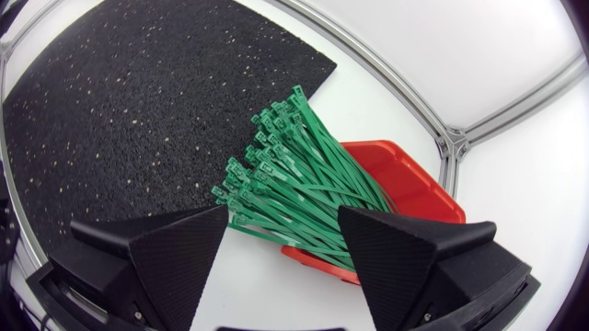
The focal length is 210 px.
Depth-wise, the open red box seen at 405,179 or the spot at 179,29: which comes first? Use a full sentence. Of the open red box seen at 405,179 and the spot at 179,29, the shallower in depth is the open red box seen at 405,179.
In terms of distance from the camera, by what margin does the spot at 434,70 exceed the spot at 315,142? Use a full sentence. The spot at 434,70 is farther from the camera than the spot at 315,142 by 15.5 centimetres.
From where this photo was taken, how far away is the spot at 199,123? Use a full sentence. The distance from the camera to the spot at 199,123 is 25.7 centimetres.
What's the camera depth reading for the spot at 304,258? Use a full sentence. The distance from the camera to the spot at 304,258 is 16.9 centimetres.
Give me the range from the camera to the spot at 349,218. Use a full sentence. Relative to the camera, the spot at 349,218 sits at a depth of 9.3 centimetres.
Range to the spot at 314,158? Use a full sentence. The distance from the camera to the spot at 314,158 is 20.1 centimetres.
